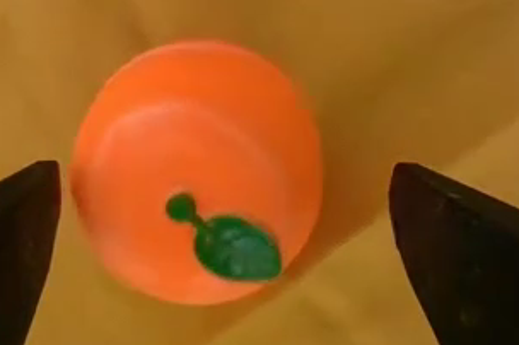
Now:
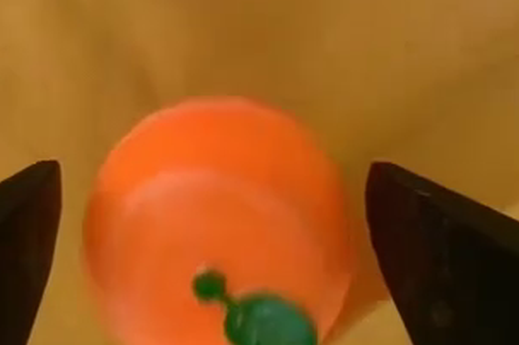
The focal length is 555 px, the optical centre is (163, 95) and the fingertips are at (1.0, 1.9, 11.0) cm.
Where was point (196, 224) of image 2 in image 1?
[172, 153]
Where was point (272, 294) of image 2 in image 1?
[239, 217]
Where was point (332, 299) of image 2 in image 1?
[299, 227]
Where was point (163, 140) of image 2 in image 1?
[145, 81]
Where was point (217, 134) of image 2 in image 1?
[196, 75]
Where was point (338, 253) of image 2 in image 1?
[307, 187]
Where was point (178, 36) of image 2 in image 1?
out of view
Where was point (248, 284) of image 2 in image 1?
[217, 208]
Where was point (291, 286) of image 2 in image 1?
[257, 211]
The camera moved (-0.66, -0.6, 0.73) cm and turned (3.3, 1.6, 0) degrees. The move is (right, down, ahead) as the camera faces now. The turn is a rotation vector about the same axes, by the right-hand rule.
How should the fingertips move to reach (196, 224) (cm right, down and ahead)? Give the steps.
In image 1: (172, 153)
Lens distortion: small
Without the rotation = (172, 153) rotated by (-3.3, -1.6, 0) degrees = (157, 186)
Disparity in x = 157 - 196 = -39 px
Pixels from centre = 157 - 163 = -6 px
Depth = (focal length * move right - pixels from centre * move ahead) / disparity = (555 * (-0.66) - (-6) * 0.73) / (-39) = (-366.3 - (-4.38)) / (-39) = -361.92 / (-39) = 9.3 cm
Right of the camera = (x - centre x) * depth / focal length = (196 - 163) * 9.3 / 555 = 0.6 cm
Down from the camera = (y - centre y) * depth / focal length = (224 - 95) * 9.3 / 555 = 2.2 cm
From the fingertips = (right, down, depth) - fingertips = (0.6, 2.2, 9.3) - (1.0, 1.9, 11.0) = (-0.4, 0.3, -1.7) cm
Between the fingers? yes
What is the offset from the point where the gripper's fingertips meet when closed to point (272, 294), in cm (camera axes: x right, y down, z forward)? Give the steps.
In image 1: (239, 217)
Lens distortion: small
Without the rotation = (239, 217) rotated by (-3.3, -1.6, 0) degrees = (224, 250)
Disparity in x = 224 - 272 = -48 px
Pixels from centre = 224 - 163 = 61 px
Depth = (focal length * move right - pixels from centre * move ahead) / disparity = (555 * (-0.66) - 61 * 0.73) / (-48) = (-366.3 - 44.53) / (-48) = -410.83 / (-48) = 8.6 cm
Right of the camera = (x - centre x) * depth / focal length = (272 - 163) * 8.6 / 555 = 1.7 cm
Down from the camera = (y - centre y) * depth / focal length = (294 - 95) * 8.6 / 555 = 3.1 cm
From the fingertips = (right, down, depth) - fingertips = (1.7, 3.1, 8.6) - (1.0, 1.9, 11.0) = (0.7, 1.2, -2.4) cm
Between the fingers? maybe
